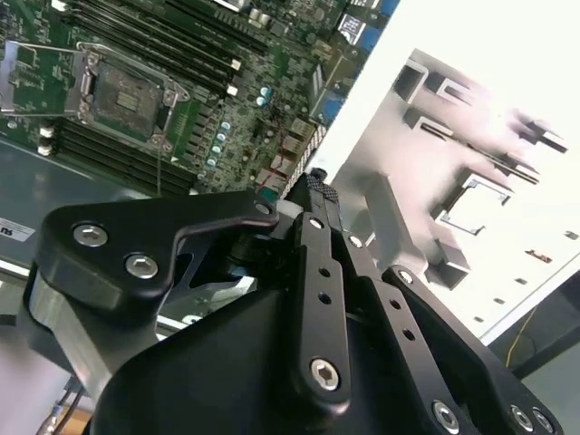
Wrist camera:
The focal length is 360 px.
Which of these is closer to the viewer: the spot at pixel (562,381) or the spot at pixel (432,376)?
The spot at pixel (432,376).
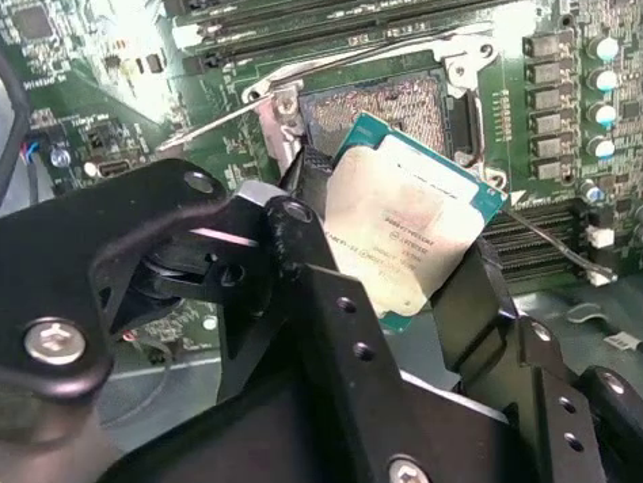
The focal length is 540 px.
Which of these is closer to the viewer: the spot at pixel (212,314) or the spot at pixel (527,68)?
The spot at pixel (527,68).
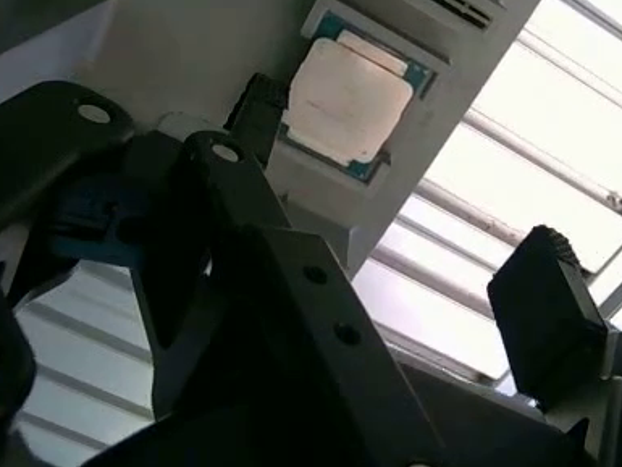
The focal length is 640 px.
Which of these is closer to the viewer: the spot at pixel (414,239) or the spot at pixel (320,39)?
The spot at pixel (320,39).
